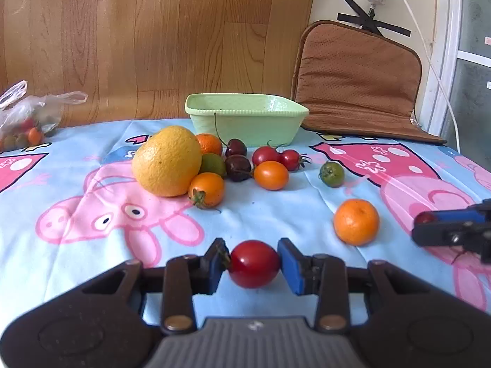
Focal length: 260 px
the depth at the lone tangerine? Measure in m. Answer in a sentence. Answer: It's roughly 0.184 m from the lens.
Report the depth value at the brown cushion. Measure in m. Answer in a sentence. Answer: I'd estimate 0.555 m.
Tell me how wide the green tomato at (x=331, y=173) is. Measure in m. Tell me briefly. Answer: About 0.030 m, judging by the image.
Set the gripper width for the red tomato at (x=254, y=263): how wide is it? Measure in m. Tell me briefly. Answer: Somewhere near 0.026 m.
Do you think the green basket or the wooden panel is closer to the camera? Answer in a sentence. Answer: The green basket is closer.
